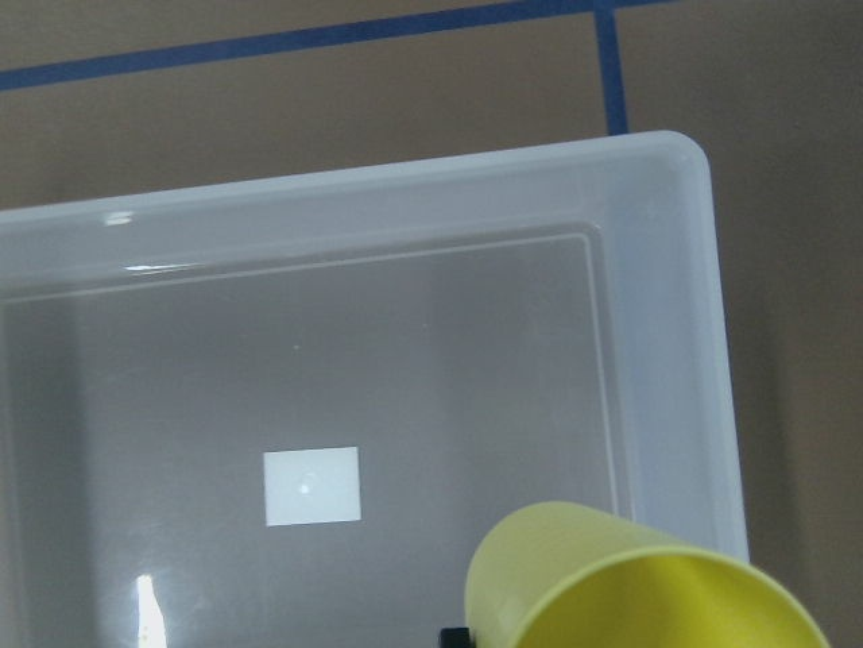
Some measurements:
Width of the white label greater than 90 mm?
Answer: No.
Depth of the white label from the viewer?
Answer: 299 mm.
